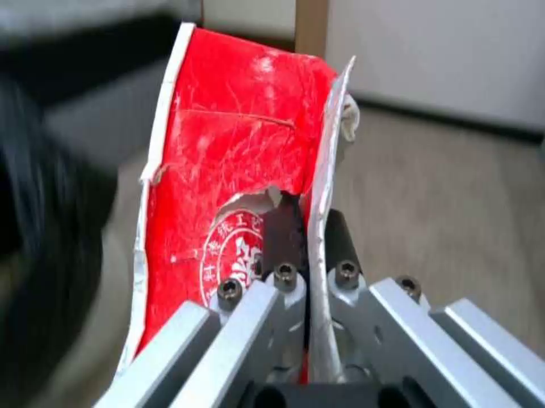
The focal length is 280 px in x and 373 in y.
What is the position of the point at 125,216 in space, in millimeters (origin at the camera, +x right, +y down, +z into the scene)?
(-390, 21, 726)

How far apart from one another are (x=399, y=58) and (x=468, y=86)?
10.47 inches

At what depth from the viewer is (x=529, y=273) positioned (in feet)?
2.040

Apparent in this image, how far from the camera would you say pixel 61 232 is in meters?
0.258

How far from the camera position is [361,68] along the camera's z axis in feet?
3.926

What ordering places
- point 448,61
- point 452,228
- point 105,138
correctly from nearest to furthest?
point 452,228 → point 105,138 → point 448,61

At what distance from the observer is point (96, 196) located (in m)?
0.293

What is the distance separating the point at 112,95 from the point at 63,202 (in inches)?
27.77

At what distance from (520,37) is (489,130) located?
0.812 ft

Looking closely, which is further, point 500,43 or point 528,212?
point 500,43

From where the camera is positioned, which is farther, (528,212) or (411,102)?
(411,102)

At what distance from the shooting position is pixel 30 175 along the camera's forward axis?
0.243 meters

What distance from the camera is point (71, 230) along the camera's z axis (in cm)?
26.8

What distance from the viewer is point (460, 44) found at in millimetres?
1015

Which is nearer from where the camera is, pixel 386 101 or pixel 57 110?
pixel 57 110

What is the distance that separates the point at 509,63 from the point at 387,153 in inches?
19.89

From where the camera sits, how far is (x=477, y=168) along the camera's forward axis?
0.903m

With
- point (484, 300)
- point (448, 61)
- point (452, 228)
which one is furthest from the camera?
point (448, 61)

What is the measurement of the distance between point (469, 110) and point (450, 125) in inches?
2.97

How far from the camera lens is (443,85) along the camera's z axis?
108.9cm

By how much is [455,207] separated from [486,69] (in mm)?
530

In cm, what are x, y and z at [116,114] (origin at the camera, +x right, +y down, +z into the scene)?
(-49.9, -21.9, 87.3)

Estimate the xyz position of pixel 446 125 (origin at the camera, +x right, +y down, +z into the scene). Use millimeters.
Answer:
(698, -245, 1105)
